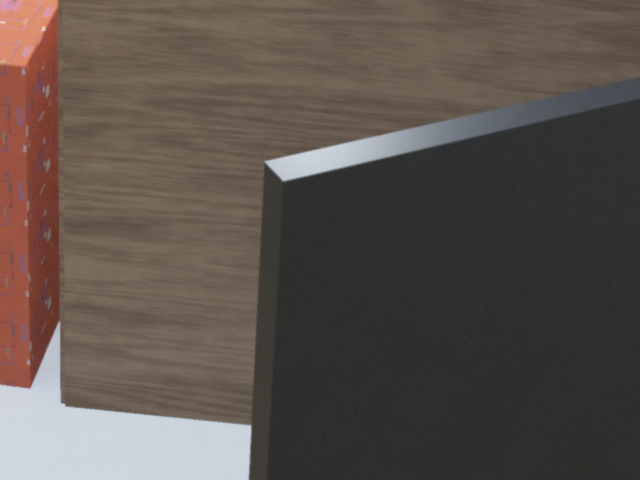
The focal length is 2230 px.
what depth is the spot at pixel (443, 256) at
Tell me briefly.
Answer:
1.16 metres or so.
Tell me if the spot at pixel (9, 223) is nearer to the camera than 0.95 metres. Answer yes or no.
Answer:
No
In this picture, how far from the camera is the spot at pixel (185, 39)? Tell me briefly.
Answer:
It's 1.59 metres away.
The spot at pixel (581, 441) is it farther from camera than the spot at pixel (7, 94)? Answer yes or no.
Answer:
No
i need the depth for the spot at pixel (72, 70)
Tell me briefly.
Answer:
Somewhere near 1.61 metres.
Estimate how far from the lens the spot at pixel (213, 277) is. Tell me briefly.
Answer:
Looks like 1.70 metres.
